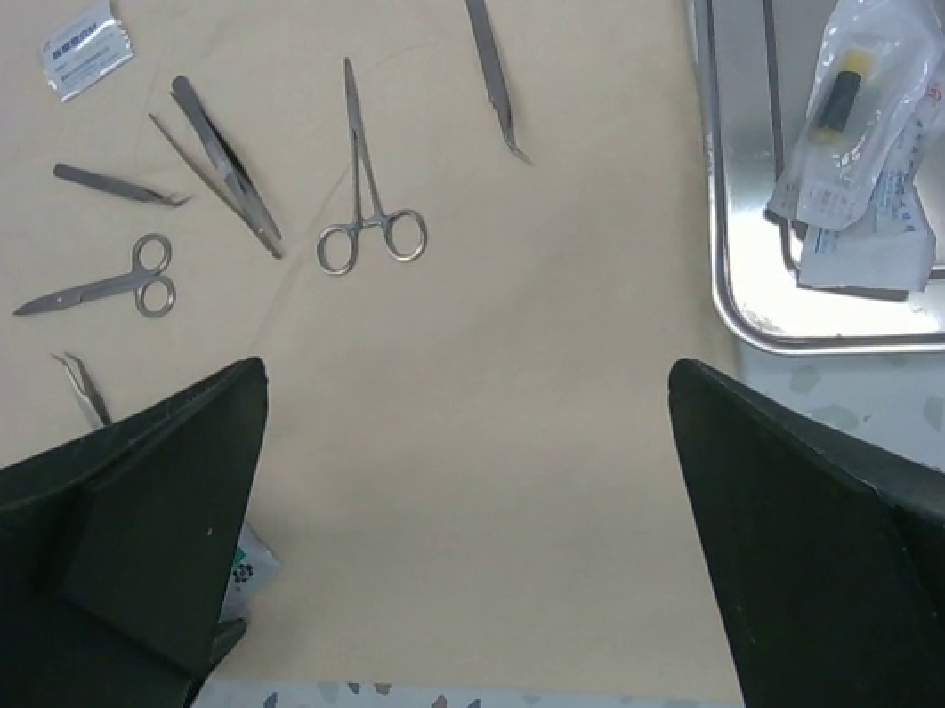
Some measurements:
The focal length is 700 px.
Q1. Tell me the sideways offset of the steel tray at x=726, y=86 relative to the end effector.
(A) right: 12.4 cm
(B) left: 12.4 cm
A1. A

Q2. Tell me the sideways offset of the small packet at x=86, y=47 relative to the end effector.
(A) left: 26.0 cm
(B) right: 26.0 cm
A2. A

Q3. After going 50 cm forward, am I still short of the small packet at x=86, y=47?
(A) No
(B) Yes
A3. A

